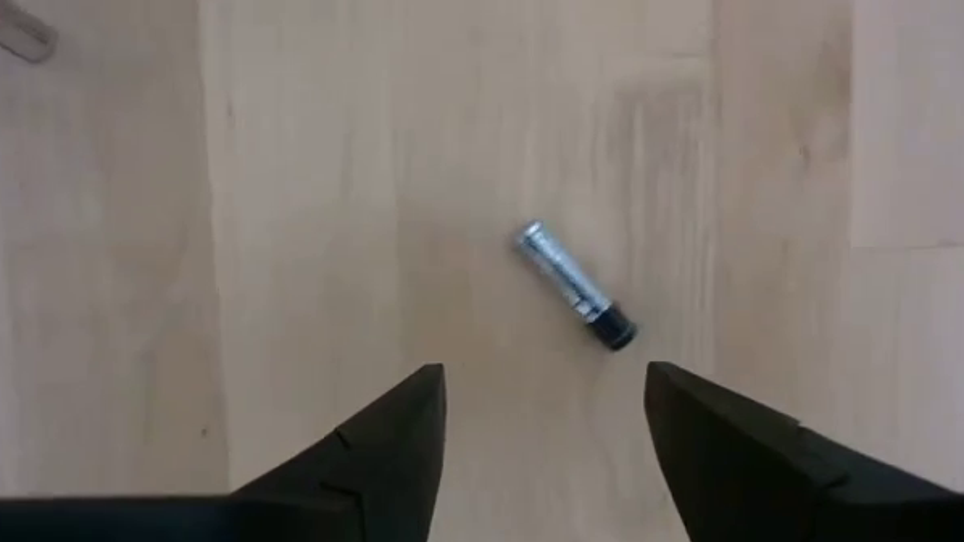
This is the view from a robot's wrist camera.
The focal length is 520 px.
* **the battery at (540, 247) forward offset from fingertips along the gripper's axis (meters):** 0.042
* **Image up/down needed from the gripper's centerline for the battery at (540, 247):** up
